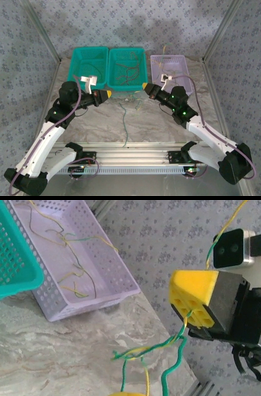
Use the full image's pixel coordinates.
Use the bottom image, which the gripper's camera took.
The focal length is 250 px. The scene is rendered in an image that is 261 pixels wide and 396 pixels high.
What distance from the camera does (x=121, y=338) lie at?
61.8 cm

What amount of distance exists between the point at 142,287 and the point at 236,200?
39.5cm

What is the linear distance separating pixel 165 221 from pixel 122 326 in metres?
0.395

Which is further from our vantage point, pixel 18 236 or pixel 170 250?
pixel 170 250

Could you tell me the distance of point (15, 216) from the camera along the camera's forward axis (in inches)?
19.00

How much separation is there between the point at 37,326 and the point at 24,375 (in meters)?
0.102

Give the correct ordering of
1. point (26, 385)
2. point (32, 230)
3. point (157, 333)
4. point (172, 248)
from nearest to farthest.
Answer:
point (26, 385) < point (32, 230) < point (157, 333) < point (172, 248)

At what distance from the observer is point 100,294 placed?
0.654m

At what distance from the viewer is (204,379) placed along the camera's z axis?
82.6 centimetres

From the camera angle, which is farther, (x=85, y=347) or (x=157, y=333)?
(x=157, y=333)

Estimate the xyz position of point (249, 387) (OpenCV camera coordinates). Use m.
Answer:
(0.367, 0.276, 0.752)

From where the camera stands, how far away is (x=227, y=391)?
0.791m

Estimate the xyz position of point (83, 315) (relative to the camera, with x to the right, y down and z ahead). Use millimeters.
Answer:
(-107, 41, 569)

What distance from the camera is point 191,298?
23.1 cm

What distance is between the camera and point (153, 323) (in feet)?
2.501

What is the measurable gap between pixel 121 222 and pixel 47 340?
1.943 feet

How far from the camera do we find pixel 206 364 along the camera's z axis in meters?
0.816
